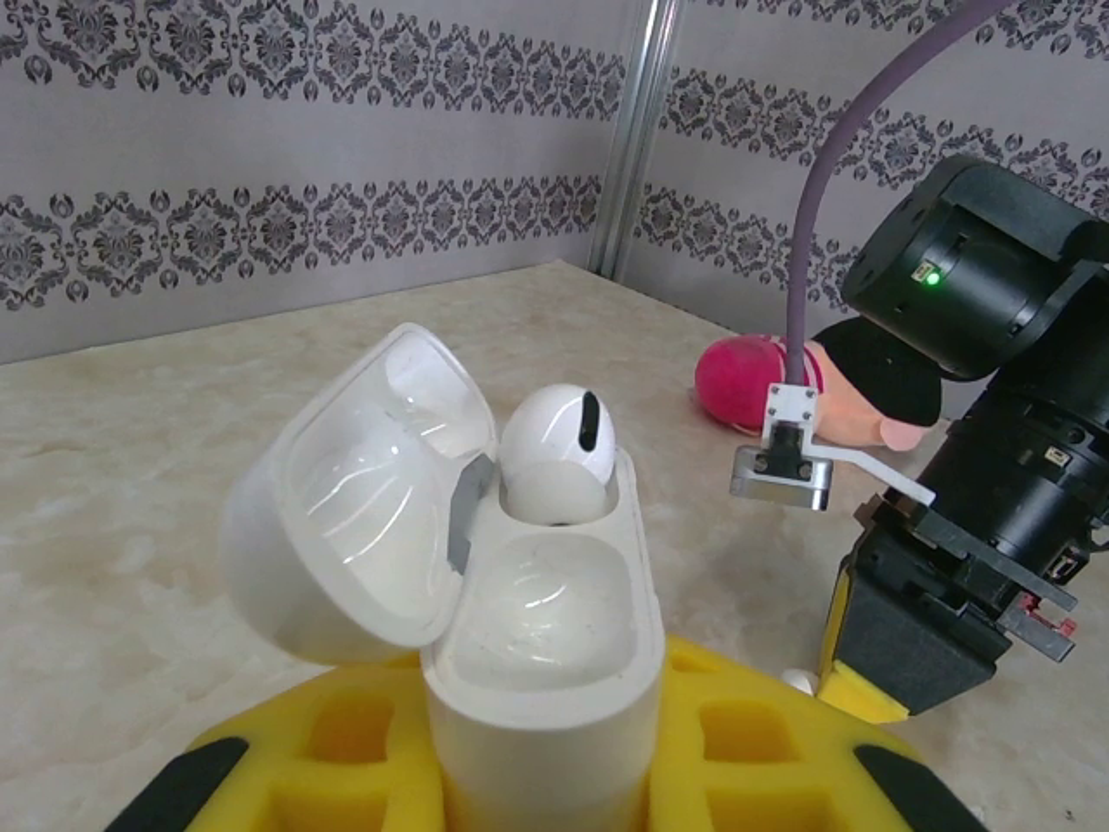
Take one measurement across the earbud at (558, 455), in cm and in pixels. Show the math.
Real span ≈ 1.5 cm
Opposite edges: (499, 455), (614, 455)
Span in the image = 614 − 499 = 115 px
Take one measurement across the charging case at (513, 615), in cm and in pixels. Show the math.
Real span ≈ 4.4 cm
Opposite edges: (307, 407), (652, 755)
Span in the image = √((652 − 307)² + (755 − 407)²) = 490 px
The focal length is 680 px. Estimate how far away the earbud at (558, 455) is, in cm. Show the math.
Distance from the camera = focal length × real span ÷ span in the image = 680 × 1.5 ÷ 115 = 8.9 cm
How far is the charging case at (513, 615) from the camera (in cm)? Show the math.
Distance from the camera = focal length × real span ÷ span in the image = 680 × 4.4 ÷ 490 = 6.1 cm
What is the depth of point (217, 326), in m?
0.532
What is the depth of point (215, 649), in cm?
27.9
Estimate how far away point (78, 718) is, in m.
0.243
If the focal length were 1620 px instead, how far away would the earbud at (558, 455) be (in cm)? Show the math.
Distance from the camera = focal length × real span ÷ span in the image = 1620 × 1.5 ÷ 115 = 21.1 cm
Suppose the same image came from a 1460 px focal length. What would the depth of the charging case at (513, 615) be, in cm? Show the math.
Distance from the camera = focal length × real span ÷ span in the image = 1460 × 4.4 ÷ 490 = 13.1 cm
